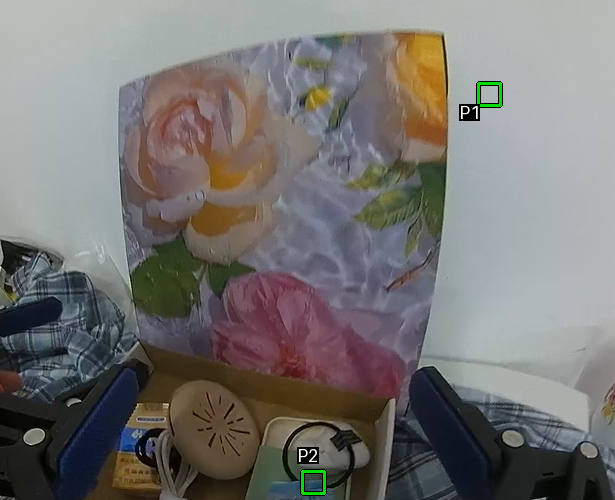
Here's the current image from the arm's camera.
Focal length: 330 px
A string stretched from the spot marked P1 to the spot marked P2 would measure 297 mm.
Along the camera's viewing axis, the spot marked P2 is 172 mm out.
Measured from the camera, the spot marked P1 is 195 mm away.
